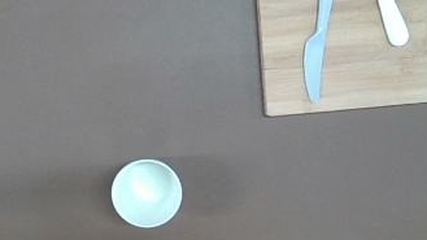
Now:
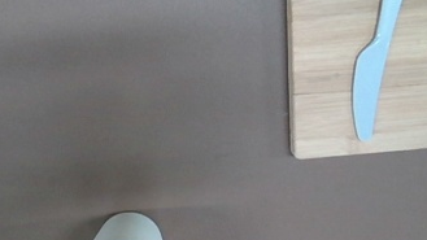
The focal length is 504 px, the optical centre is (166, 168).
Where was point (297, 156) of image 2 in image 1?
[269, 114]
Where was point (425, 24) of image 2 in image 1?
[348, 21]
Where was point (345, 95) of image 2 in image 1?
[299, 70]
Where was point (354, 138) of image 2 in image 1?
[308, 100]
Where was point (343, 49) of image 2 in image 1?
[295, 39]
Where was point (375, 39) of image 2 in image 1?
[316, 32]
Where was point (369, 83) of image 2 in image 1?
[314, 61]
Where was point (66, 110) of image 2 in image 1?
[108, 83]
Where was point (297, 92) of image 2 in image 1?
[266, 68]
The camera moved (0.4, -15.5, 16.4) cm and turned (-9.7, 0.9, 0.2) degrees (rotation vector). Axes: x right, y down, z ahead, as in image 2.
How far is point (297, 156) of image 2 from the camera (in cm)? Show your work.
In image 1: (269, 114)
Lens distortion: small
With the camera's turn undone = (269, 114) rotated by (9.7, -0.9, -0.2) degrees = (264, 25)
Disparity in y = 25 - 156 = -131 px
Pixels from centre = 25 - 168 = -143 px
Depth = (focal length × move down - pixels from centre × move ahead) / disparity = (504 × (-15.5) - (-143) × 16.4) / (-131) = (-7812 - (-2345.2)) / (-131) = -5466.8 / (-131) = 41.7 cm
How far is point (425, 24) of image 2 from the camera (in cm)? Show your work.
In image 1: (348, 21)
Lens distortion: small
With the camera's turn undone = (348, 21) rotated by (9.7, -0.9, -0.2) degrees = (350, -77)
Disparity in y = -77 - 24 = -101 px
Pixels from centre = -77 - 168 = -245 px
Depth = (focal length × move down - pixels from centre × move ahead) / disparity = (504 × (-15.5) - (-245) × 16.4) / (-101) = (-7812 - (-4018)) / (-101) = -3794 / (-101) = 37.6 cm
